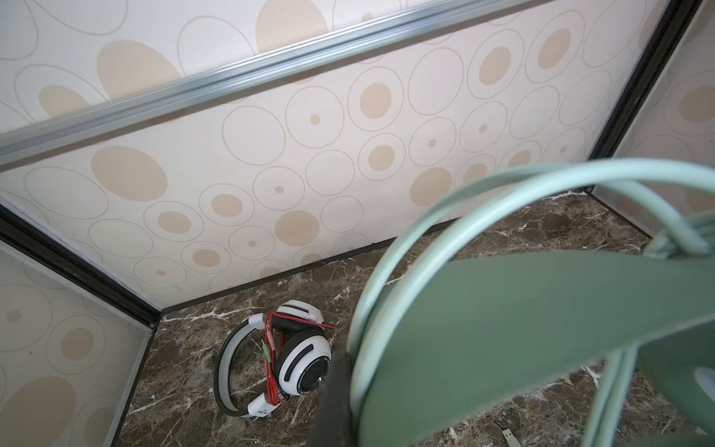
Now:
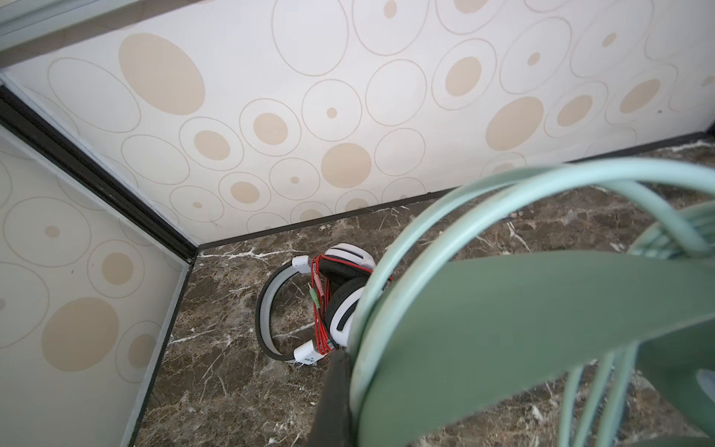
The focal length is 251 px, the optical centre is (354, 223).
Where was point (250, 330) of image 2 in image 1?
[210, 390]
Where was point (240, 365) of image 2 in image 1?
[199, 427]
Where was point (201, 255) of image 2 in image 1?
[164, 319]
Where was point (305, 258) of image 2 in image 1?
[260, 316]
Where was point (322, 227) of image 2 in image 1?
[279, 282]
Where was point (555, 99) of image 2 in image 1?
[457, 168]
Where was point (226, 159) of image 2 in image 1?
[188, 232]
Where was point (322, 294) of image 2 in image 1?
[273, 349]
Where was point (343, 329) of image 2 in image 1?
[289, 379]
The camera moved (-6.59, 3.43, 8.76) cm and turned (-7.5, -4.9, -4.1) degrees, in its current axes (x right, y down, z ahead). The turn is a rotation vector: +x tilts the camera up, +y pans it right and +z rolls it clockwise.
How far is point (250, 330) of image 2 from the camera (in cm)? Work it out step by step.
Same point in image 1: (210, 390)
Lens distortion: small, but non-square pixels can throw off triangulation
Depth ≈ 45.4 cm
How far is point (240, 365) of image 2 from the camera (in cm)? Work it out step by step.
Same point in image 1: (199, 427)
Lens distortion: small, but non-square pixels can throw off triangulation
Depth ≈ 42.0 cm
